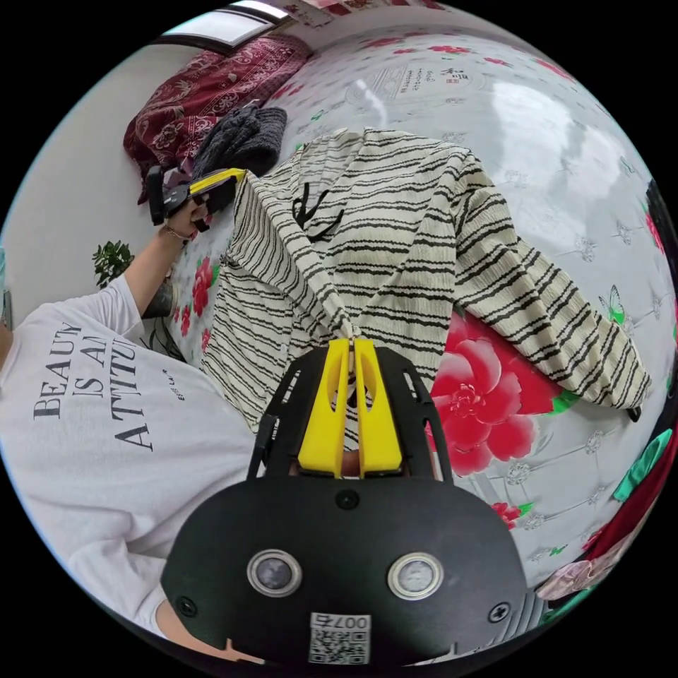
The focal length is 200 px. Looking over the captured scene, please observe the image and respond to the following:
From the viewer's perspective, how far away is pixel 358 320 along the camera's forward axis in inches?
8.99

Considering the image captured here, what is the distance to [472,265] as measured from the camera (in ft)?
0.529

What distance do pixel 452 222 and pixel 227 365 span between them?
469mm

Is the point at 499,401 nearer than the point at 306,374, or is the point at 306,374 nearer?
the point at 306,374

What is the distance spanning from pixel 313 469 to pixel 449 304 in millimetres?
181

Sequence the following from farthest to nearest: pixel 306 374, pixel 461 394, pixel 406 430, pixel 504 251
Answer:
pixel 461 394 → pixel 504 251 → pixel 306 374 → pixel 406 430

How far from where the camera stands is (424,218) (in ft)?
0.519

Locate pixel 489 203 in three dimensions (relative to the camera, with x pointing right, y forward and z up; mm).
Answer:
(144, 127, 137)

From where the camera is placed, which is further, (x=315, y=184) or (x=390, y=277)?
(x=315, y=184)

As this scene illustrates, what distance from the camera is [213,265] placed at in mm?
465

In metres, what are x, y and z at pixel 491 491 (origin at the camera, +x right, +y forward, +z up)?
(0.174, 0.150, -0.168)

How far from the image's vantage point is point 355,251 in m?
0.214

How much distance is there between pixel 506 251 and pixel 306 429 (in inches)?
8.49

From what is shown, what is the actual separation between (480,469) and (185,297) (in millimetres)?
943

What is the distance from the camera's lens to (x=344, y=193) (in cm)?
23.6

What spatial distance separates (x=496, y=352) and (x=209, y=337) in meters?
0.608

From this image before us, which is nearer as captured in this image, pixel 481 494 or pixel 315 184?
pixel 481 494

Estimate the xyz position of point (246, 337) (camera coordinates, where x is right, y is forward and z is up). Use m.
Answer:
(-0.188, 0.370, 0.016)

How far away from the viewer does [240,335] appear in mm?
372

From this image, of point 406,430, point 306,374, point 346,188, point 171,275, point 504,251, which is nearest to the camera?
point 406,430

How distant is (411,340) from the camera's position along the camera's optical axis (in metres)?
0.195

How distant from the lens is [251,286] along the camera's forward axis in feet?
1.147

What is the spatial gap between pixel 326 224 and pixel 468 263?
0.634 ft
